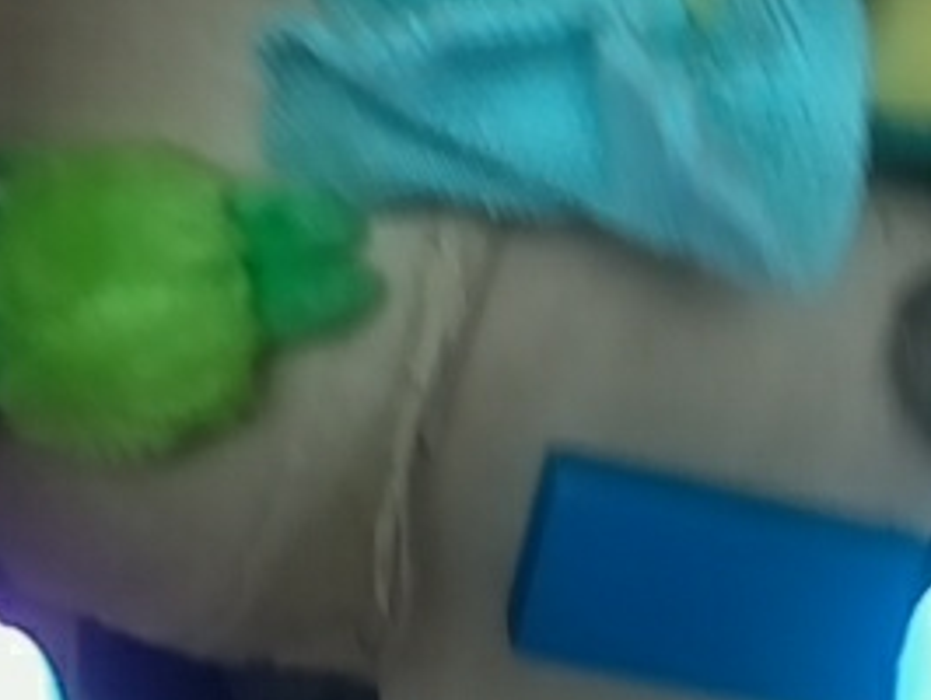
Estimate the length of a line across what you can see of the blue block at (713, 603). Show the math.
Real size ≈ 3.2 cm
Edge pixels: (692, 692), (740, 491)
Apparent size = √((740 − 692)² + (692 − 491)²) = 207 px
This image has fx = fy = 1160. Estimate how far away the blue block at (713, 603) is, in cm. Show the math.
Depth = focal length × real size / apparent size = 1160 × 3.2 / 207 = 17.9 cm
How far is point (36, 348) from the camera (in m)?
0.161
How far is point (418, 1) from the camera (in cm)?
16.2
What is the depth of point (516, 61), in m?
0.137
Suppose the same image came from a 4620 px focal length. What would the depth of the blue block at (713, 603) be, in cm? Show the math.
Depth = focal length × real size / apparent size = 4620 × 3.2 / 207 = 71.4 cm
